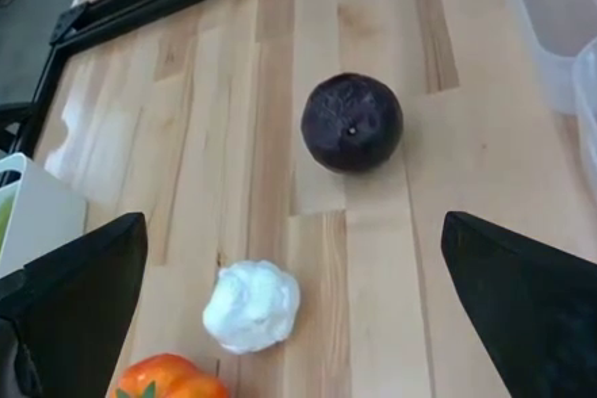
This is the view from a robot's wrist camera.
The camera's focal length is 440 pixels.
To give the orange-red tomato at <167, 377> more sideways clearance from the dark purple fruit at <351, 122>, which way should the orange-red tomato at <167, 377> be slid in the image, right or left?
left
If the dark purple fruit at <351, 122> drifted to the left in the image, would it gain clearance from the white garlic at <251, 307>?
no
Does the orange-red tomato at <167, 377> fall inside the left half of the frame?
yes
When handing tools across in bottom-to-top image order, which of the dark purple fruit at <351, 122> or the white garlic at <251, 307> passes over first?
the white garlic
